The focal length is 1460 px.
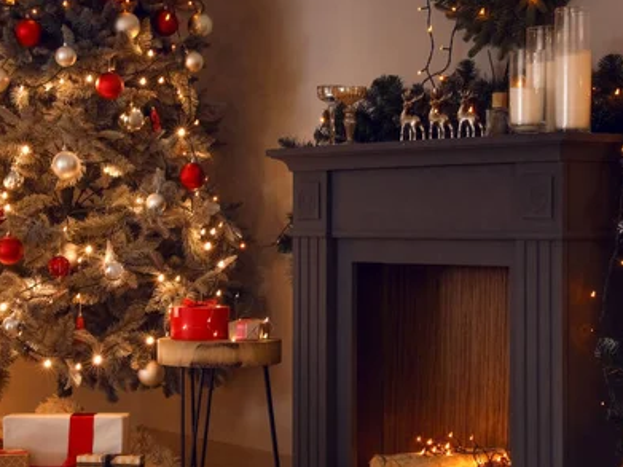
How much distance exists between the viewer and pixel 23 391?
642cm

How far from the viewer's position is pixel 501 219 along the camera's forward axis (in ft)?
14.2

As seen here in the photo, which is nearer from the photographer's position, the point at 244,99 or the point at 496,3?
the point at 496,3

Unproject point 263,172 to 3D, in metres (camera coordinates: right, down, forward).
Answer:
(-0.19, -0.25, 5.92)

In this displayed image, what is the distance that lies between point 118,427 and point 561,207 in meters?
1.93

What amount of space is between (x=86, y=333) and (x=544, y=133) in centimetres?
206

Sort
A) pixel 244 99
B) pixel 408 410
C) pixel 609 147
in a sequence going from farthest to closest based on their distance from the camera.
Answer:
pixel 244 99 → pixel 408 410 → pixel 609 147

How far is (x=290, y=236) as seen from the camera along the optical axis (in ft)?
17.0

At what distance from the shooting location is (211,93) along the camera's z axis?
20.3 feet

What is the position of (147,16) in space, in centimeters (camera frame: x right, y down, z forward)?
(-62, -82, 554)

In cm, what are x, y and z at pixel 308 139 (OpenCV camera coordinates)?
(-1, -36, 567)

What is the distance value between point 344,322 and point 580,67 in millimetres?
1223

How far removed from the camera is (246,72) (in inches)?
237

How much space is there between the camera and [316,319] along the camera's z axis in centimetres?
492

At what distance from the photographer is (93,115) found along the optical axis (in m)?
5.39

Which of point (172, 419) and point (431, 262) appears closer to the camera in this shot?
point (431, 262)

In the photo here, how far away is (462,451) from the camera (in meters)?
4.86

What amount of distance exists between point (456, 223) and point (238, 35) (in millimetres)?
1958

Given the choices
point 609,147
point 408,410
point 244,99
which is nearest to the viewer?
point 609,147

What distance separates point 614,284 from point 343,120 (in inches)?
45.4

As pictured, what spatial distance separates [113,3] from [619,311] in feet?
7.21

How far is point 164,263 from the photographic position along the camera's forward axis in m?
5.50

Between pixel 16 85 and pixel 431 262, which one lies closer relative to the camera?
pixel 431 262
